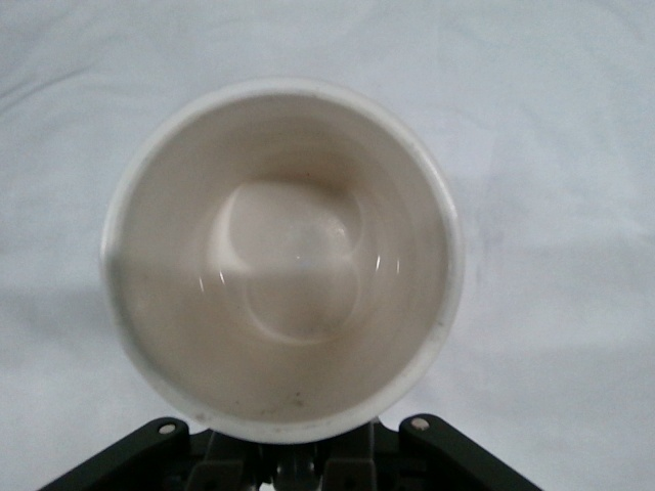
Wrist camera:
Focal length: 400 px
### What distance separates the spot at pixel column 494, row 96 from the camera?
22.2cm

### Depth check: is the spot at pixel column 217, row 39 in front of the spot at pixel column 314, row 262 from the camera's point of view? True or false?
false

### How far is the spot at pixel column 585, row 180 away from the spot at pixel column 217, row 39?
22.8cm

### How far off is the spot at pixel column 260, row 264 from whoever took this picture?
17.3cm

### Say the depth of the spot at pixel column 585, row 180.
21.9cm

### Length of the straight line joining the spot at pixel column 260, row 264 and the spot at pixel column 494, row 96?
16.2cm

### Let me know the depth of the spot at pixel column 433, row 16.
22.3cm

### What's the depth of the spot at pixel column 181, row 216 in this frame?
13.5cm

